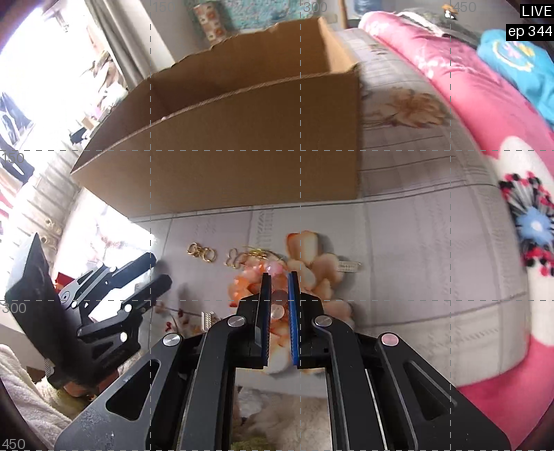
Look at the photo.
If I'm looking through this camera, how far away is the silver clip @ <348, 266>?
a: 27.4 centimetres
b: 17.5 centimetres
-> b: 17.5 centimetres
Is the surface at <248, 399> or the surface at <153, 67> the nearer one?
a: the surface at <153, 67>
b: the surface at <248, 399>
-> b: the surface at <248, 399>
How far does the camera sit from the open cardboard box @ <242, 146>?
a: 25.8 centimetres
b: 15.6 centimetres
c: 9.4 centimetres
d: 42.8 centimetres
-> b: 15.6 centimetres
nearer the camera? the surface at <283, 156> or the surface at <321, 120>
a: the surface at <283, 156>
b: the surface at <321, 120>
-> b: the surface at <321, 120>
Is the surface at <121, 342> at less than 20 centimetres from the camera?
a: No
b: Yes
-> b: Yes
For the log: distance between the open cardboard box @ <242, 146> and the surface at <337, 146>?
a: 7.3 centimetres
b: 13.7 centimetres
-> a: 7.3 centimetres
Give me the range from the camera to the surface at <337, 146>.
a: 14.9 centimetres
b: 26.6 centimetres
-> a: 14.9 centimetres
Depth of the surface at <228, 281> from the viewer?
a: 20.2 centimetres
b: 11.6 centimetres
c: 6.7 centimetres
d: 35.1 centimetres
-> a: 20.2 centimetres
